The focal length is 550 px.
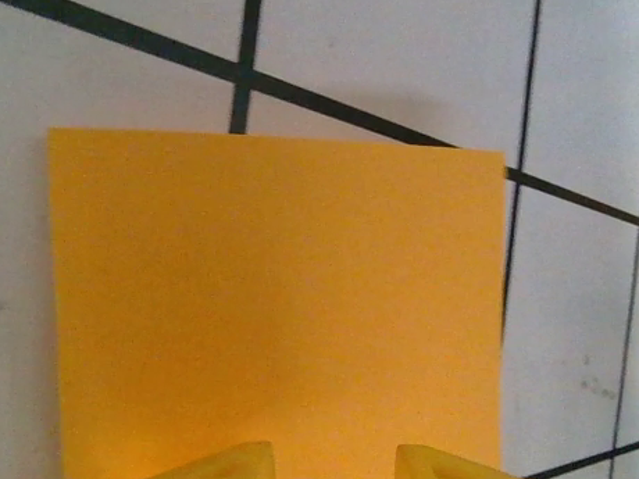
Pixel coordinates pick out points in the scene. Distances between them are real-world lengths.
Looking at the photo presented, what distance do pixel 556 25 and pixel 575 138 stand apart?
0.038 metres

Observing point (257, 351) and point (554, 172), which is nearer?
point (257, 351)

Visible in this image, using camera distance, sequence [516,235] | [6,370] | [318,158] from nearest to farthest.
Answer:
1. [6,370]
2. [318,158]
3. [516,235]

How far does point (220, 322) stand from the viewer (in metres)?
0.095

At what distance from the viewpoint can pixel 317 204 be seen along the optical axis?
0.346 ft

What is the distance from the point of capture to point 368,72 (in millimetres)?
128

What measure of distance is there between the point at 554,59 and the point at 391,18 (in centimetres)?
7.8

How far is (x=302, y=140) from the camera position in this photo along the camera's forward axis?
10.4 centimetres

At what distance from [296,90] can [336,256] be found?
0.117ft

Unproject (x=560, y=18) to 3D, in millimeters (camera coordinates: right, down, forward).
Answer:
(79, -72, 183)

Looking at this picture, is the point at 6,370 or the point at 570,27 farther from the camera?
the point at 570,27

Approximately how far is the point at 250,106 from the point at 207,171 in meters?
0.022

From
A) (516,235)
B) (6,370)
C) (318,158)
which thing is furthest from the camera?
(516,235)

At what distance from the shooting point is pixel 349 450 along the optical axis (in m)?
0.113

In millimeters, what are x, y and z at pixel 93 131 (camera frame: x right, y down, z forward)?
(-35, -17, 87)

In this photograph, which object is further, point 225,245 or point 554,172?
point 554,172

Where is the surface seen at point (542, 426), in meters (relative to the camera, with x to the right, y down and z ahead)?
(0.078, 0.066, 0.188)

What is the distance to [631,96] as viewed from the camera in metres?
0.221

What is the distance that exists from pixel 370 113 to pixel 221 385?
0.070m

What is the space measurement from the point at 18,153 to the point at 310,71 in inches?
2.35

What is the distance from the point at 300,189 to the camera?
0.103 meters

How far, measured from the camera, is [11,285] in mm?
83

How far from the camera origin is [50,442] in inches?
3.42
